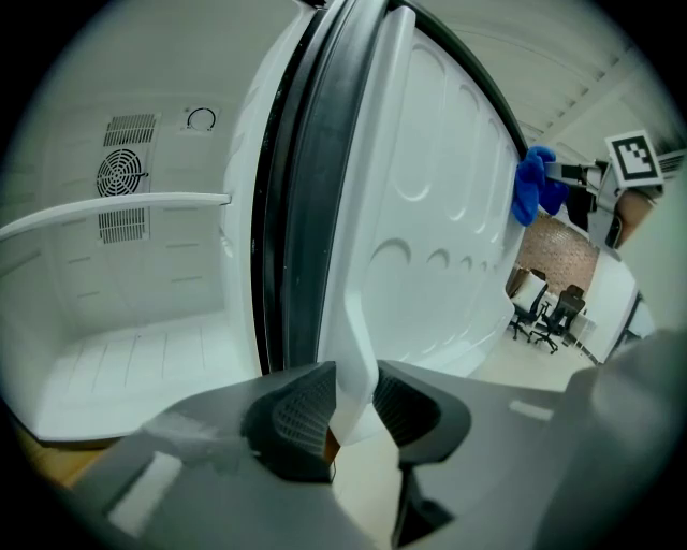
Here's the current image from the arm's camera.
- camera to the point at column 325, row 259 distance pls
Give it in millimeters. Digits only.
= 87
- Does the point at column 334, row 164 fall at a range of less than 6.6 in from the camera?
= Yes
